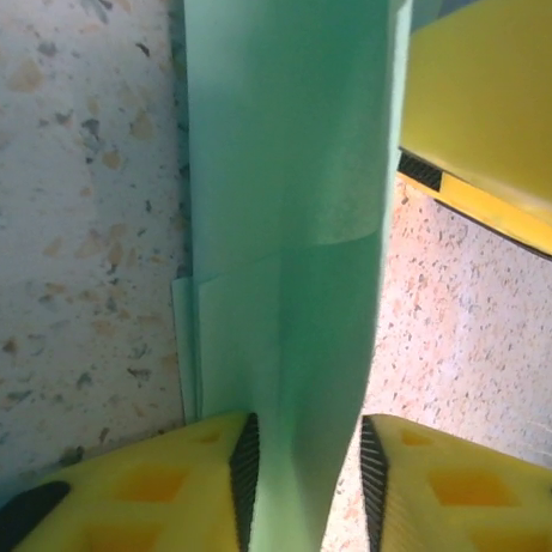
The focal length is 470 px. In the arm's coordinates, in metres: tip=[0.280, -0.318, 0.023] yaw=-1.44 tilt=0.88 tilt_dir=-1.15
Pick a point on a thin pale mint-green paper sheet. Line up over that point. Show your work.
Thin pale mint-green paper sheet: pixel (296, 61)
Spot straight below the gripper: (304, 432)
Offset right in the image ≈ -0.009 m
Offset up in the image ≈ 0.068 m
Image right, in the arm's axes = (cos(yaw), sin(yaw)) = (cos(-1.44), sin(-1.44)) = (0.130, -0.991)
Image up, in the arm's axes = (-sin(yaw), cos(yaw)) = (0.991, 0.130)
Move = offset right × image right + offset up × image up = -0.009 × (0.130, -0.991) + 0.068 × (0.991, 0.130) = (0.066, 0.018) m
Target = tip + move = (0.280, -0.318) + (0.066, 0.018) = (0.346, -0.300) m
Distance to move = √(0.066² + 0.018²) = 0.068 m
Lined up before moving (within 0.02 m)? 0.068 ≥ 0.02, so no
